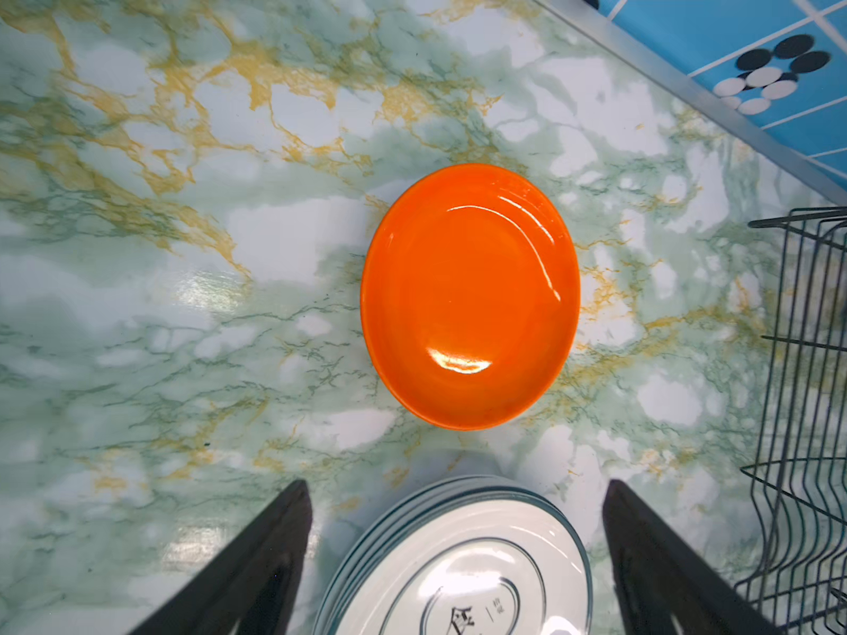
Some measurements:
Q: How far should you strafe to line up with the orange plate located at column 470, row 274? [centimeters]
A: 1.4 right
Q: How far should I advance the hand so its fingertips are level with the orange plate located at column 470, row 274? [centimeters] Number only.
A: 15.6
